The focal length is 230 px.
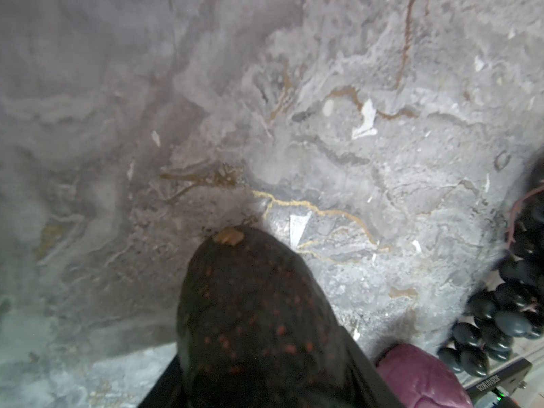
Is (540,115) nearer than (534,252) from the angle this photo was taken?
Yes

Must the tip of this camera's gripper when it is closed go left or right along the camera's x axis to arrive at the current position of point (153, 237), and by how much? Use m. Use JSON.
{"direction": "left", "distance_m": 0.038}

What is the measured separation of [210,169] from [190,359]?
0.167 ft

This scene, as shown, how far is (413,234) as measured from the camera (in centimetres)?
13.0

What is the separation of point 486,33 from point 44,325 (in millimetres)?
197

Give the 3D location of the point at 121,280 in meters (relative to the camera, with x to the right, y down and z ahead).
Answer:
(-0.053, 0.025, 0.078)

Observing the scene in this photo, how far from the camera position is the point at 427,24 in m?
0.087

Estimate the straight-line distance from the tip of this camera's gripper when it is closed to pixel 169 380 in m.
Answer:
0.042

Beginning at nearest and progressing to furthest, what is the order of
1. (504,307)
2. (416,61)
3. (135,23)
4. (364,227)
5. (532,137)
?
1. (135,23)
2. (416,61)
3. (364,227)
4. (532,137)
5. (504,307)

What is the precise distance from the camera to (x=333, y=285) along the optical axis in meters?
0.120

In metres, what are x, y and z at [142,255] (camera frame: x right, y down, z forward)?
(-0.045, 0.017, 0.078)

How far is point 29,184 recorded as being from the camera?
6.0cm

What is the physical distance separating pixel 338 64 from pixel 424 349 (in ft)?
0.729

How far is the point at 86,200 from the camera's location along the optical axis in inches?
2.61

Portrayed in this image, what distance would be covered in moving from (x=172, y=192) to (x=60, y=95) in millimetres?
35

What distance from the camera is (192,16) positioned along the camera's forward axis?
61 mm

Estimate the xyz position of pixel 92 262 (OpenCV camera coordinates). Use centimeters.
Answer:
(-5.8, 1.8, 7.3)

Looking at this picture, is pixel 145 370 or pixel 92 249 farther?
pixel 145 370

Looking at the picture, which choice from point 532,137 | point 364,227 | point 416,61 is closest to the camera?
point 416,61

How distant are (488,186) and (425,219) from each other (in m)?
0.050

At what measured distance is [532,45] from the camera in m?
0.111

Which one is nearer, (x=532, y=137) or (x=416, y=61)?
(x=416, y=61)

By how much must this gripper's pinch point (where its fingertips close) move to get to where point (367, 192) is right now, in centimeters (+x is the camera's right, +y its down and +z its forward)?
(4.6, -5.8, 1.3)

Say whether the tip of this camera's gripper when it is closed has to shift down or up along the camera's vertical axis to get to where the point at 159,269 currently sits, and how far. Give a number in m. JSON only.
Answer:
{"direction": "up", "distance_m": 0.031}

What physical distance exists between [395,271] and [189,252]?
0.118 meters

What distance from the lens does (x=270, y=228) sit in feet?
0.306

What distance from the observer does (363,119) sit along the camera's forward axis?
0.300ft
